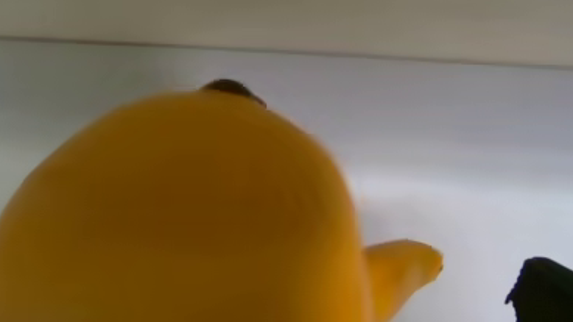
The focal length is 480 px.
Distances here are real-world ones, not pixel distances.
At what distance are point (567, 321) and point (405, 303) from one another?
92 millimetres

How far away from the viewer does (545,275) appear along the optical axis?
91 millimetres

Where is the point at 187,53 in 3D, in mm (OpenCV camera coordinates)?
(-48, -52, 228)

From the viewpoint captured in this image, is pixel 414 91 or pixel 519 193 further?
pixel 414 91

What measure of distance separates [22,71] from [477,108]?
214mm

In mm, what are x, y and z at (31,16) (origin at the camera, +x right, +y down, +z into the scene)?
(-125, -71, 223)

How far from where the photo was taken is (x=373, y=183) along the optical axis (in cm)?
19.6

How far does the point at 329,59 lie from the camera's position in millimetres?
224

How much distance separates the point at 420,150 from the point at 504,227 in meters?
0.043

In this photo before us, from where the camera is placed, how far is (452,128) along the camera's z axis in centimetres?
20.6

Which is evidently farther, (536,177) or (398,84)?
(398,84)

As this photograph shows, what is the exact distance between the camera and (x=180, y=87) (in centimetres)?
21.9

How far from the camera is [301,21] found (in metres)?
0.208

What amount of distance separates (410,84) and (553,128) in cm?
6.1

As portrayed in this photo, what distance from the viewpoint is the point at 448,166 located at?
0.651ft

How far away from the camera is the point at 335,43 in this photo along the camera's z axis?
0.722 ft

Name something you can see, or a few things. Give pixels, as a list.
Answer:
- orange toy (177, 259)

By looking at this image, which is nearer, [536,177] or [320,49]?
[536,177]
